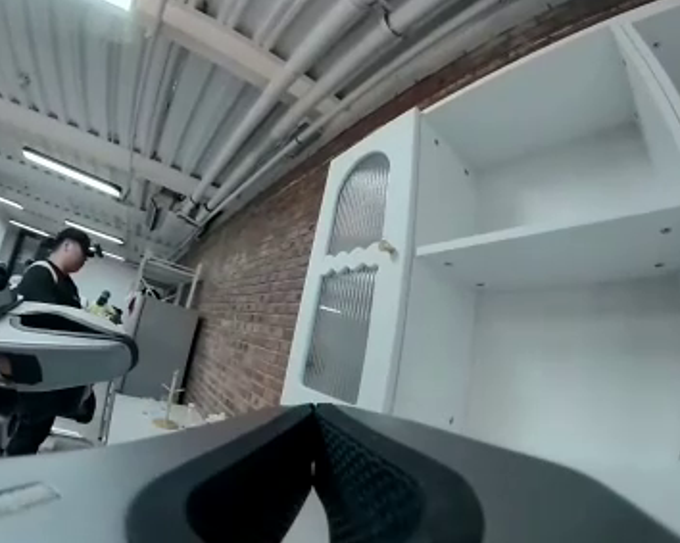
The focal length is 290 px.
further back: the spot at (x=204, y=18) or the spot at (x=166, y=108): The spot at (x=166, y=108)
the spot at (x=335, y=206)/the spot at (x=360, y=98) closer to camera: The spot at (x=335, y=206)
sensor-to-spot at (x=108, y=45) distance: 4.2 ft
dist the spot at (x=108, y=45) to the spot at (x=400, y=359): 8.1 ft
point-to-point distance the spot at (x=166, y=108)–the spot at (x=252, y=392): 7.2 ft
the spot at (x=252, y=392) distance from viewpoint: 4.4 ft
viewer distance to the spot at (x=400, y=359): 1.4 ft
